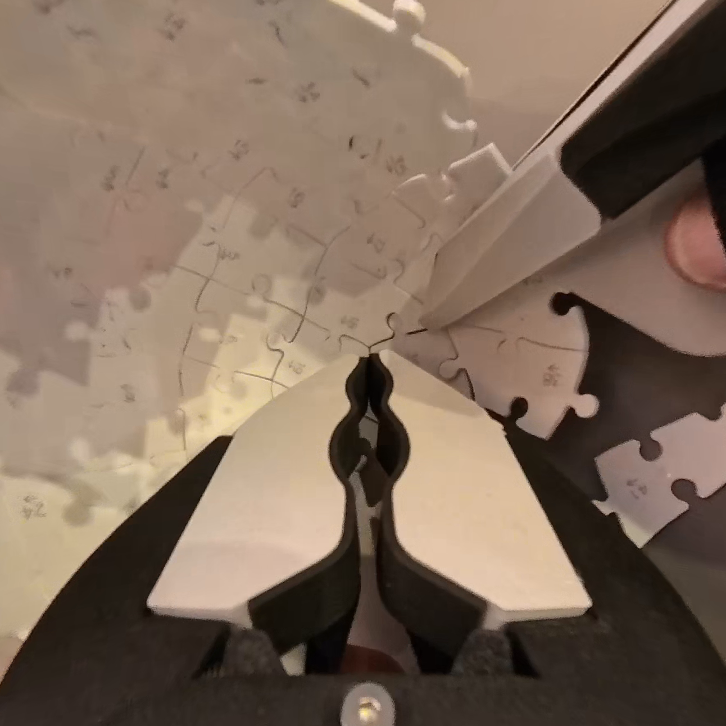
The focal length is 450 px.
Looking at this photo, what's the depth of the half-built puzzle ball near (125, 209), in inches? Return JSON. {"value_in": 3.8}
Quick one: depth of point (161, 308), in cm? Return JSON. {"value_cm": 10.9}
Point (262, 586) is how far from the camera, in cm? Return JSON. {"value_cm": 6.3}
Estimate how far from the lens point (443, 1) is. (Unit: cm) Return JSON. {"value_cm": 15.9}
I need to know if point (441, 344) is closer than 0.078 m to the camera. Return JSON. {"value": false}
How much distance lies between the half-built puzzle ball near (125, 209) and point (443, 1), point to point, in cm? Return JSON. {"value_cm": 13.1}
